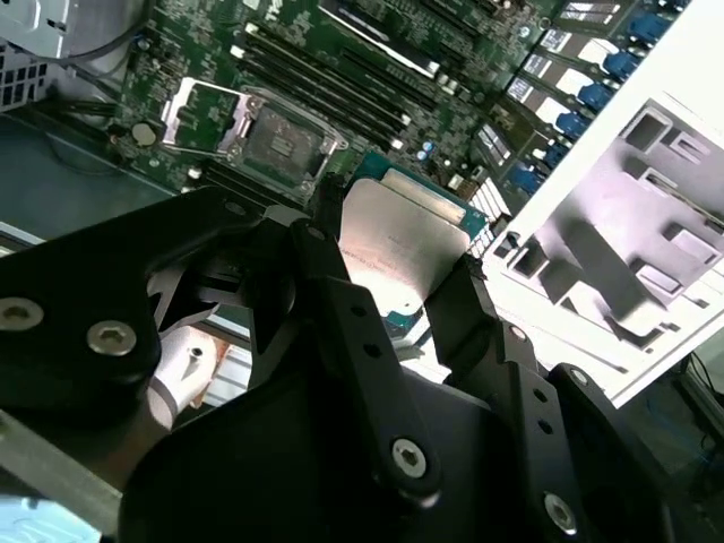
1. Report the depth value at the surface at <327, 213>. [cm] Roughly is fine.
13 centimeters
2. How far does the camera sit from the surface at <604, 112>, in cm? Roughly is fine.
24 centimeters
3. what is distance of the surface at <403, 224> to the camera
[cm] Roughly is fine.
14 centimeters
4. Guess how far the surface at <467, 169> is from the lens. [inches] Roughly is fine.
16 inches
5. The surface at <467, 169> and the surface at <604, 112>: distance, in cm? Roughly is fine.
17 centimeters
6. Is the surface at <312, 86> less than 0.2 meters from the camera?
no
